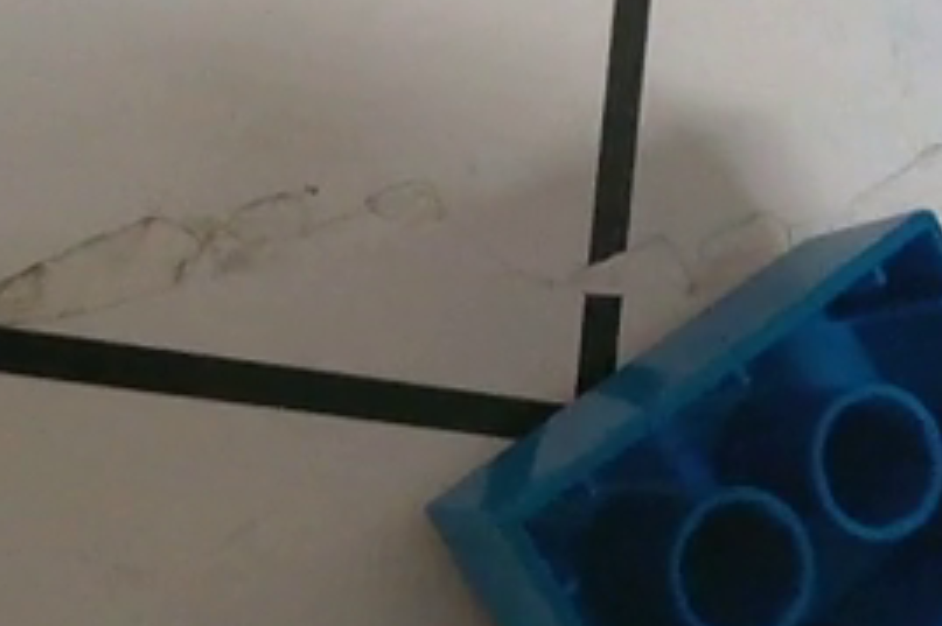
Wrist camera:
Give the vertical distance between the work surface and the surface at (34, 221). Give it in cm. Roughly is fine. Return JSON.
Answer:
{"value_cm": 0}
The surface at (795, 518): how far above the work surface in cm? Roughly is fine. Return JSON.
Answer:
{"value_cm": 2}
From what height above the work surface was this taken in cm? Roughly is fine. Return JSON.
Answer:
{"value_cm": 12}
